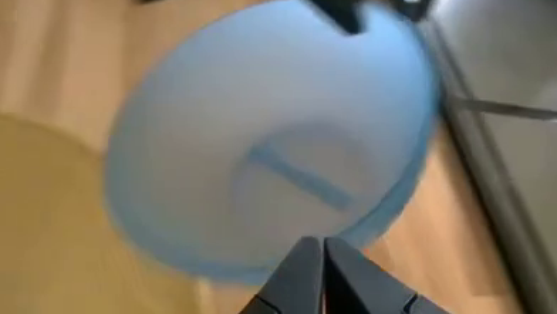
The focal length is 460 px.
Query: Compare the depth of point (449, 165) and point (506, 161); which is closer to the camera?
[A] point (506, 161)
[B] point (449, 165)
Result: B
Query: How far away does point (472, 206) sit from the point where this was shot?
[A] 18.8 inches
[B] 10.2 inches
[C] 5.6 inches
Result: A
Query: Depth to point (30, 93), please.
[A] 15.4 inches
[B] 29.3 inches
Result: A
